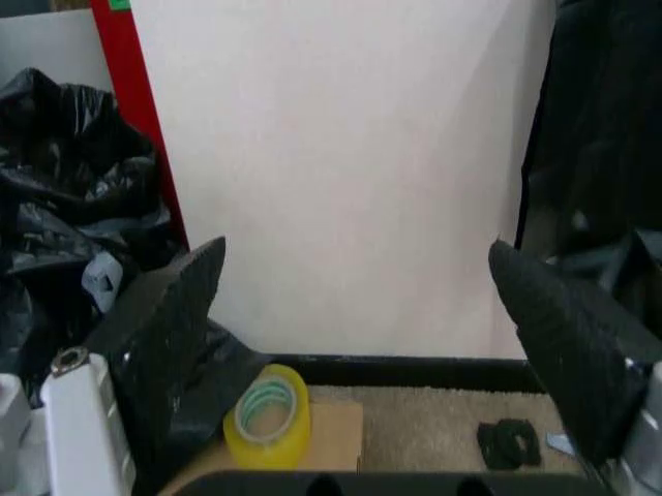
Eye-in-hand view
* **the yellow tape roll at 271,414 camera distance:** 19.6 inches
* **distance from camera to the spot at pixel 18,30:** 23.3 inches
* **closest between the spot at pixel 19,253 and the spot at pixel 414,394:** the spot at pixel 19,253
* **line length the spot at pixel 112,422 to the yellow tape roll at 271,414:** 18.2 inches
* **depth reading for the spot at pixel 239,278:** 22.0 inches
* **measured distance the spot at pixel 362,229 to the spot at pixel 18,30:** 26.3 inches
* **the spot at pixel 362,229 depth:** 19.6 inches
* **the spot at pixel 41,97 z distance from camera:** 21.9 inches
